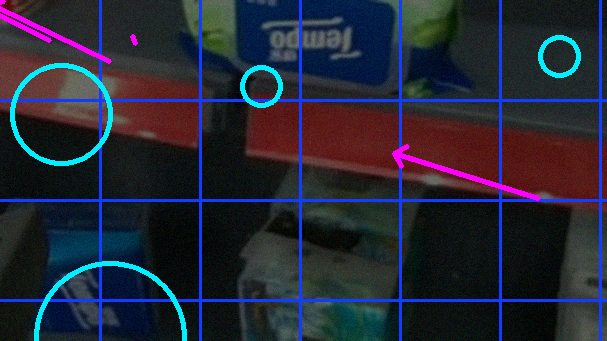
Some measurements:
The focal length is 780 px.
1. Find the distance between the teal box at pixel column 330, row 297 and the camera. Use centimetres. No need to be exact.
Around 64 centimetres.
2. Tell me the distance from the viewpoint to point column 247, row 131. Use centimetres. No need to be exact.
Around 52 centimetres.
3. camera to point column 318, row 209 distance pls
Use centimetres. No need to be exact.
Around 71 centimetres.
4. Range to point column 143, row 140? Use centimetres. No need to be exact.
Around 92 centimetres.
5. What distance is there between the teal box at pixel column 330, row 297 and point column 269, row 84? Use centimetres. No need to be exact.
Around 21 centimetres.
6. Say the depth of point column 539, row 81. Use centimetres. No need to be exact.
Around 52 centimetres.
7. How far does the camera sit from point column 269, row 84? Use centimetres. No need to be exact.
Around 50 centimetres.
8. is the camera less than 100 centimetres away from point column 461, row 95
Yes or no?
Yes.
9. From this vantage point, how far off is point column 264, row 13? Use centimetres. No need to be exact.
Around 47 centimetres.
